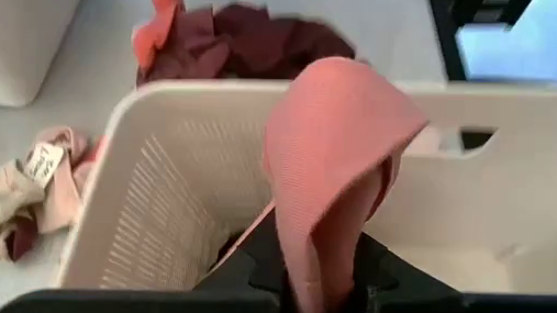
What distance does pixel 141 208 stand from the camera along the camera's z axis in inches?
7.38

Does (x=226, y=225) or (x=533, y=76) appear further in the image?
(x=533, y=76)

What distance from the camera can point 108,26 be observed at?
0.514 m

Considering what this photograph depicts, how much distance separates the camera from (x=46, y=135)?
388 mm

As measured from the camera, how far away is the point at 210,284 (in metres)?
0.060

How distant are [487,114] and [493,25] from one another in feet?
2.176

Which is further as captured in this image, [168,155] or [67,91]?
[67,91]

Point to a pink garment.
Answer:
(337, 168)

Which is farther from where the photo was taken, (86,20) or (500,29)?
(500,29)

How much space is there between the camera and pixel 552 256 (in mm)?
277

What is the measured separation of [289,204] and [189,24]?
0.419 m

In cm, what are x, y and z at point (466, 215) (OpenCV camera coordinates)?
(13.7, 4.4, 26.6)

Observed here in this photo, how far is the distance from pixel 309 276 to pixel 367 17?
498mm

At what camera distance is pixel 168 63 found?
421 millimetres

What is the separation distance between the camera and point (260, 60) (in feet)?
1.323

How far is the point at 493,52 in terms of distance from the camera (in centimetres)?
149.7

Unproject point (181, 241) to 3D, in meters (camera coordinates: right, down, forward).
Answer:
(-0.066, 0.057, 0.237)

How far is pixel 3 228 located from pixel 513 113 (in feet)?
1.406
